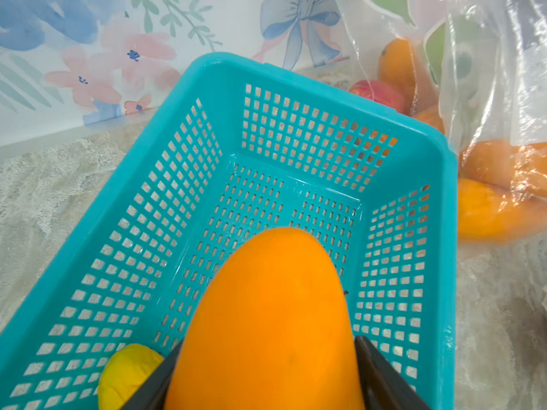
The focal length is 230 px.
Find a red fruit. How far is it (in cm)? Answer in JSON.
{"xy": [377, 94], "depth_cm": 27.7}
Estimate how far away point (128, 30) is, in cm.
26.4
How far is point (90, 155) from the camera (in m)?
0.29
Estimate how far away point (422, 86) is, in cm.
23.9
